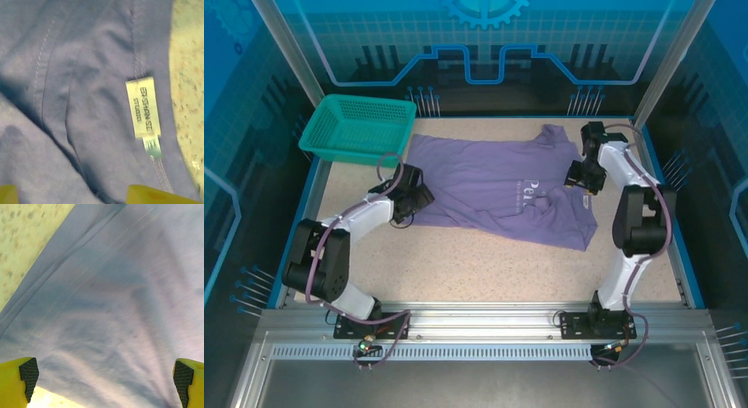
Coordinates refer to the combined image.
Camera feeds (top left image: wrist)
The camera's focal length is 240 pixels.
**Gripper-to-white neck label at (142, 106) alignment offset, please.**
Shift it 1.8 inches to the right and 0.2 inches up.

**Project the fingertip-to-white neck label at (142, 106) vector onto the approach axis: how long is it?**
Approx. 2.8 inches.

